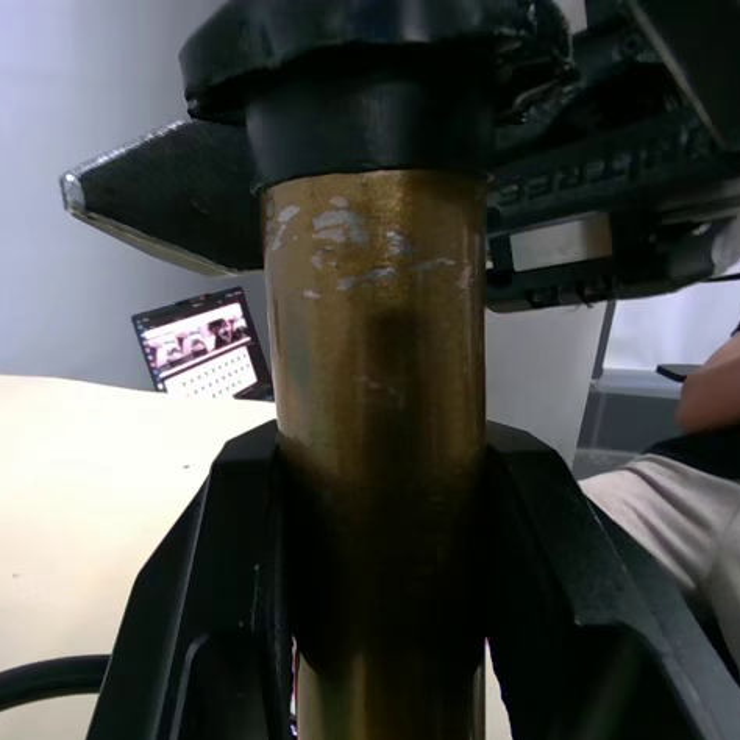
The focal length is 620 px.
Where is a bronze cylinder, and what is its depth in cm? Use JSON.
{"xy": [372, 256], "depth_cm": 6.6}
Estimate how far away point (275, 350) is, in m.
0.076
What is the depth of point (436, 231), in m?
0.066
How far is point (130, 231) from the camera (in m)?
0.081
